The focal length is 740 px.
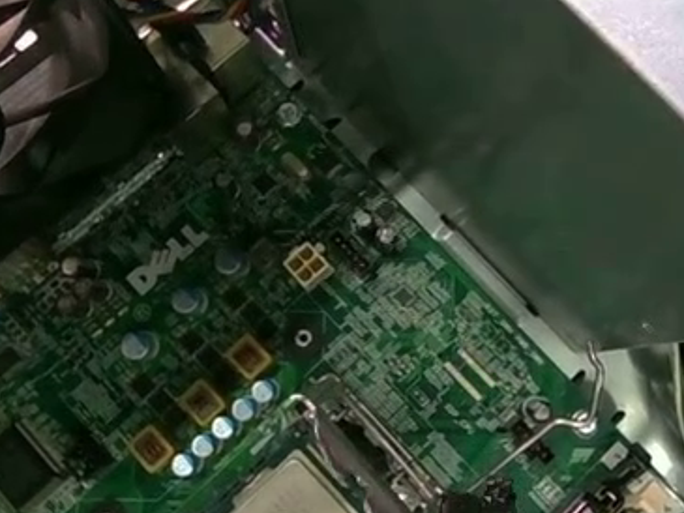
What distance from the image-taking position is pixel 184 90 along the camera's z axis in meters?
0.213

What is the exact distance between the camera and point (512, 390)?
0.729 ft

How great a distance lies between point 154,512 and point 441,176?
0.127 meters

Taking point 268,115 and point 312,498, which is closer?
point 312,498

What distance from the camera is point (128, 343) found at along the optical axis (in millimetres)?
222

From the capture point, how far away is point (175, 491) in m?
0.223

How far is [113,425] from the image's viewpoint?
0.227 metres

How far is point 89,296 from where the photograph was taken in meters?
0.234

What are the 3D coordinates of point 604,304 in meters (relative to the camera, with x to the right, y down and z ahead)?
(0.063, 0.012, 0.172)

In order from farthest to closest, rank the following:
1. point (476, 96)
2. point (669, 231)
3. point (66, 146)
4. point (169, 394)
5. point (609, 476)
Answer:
point (169, 394)
point (609, 476)
point (66, 146)
point (476, 96)
point (669, 231)

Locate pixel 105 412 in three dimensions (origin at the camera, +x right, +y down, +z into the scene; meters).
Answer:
(-0.068, 0.046, 0.228)

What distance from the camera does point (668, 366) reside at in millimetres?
226

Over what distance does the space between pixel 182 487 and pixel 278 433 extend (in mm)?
31

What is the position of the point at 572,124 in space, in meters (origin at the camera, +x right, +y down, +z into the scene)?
(0.037, -0.021, 0.115)

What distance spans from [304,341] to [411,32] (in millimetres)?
111

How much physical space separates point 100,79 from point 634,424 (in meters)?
0.181

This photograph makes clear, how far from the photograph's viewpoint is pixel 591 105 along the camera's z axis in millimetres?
105

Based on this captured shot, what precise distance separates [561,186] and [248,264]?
0.386 ft

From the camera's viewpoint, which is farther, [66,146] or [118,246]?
[118,246]

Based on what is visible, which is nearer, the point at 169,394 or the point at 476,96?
the point at 476,96

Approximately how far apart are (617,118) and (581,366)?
14.6 cm

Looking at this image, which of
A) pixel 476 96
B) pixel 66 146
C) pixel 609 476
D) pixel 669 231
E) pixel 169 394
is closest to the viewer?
pixel 669 231

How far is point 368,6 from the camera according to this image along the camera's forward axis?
0.499ft
